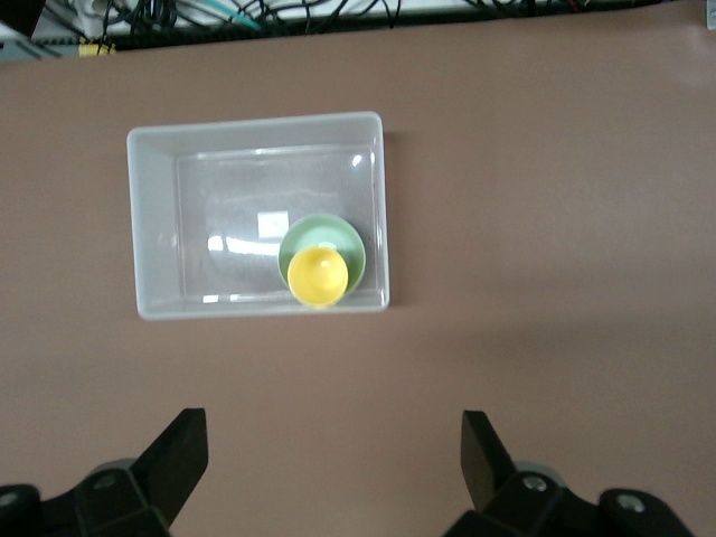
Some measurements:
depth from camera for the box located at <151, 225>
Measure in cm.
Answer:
58.0 centimetres
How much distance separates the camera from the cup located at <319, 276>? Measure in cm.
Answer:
54.8 centimetres
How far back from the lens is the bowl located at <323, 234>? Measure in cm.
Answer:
62.4 centimetres
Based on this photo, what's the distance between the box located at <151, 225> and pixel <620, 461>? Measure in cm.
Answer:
73.6 centimetres
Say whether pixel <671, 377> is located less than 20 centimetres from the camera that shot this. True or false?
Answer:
false
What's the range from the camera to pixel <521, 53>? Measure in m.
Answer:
0.605 metres
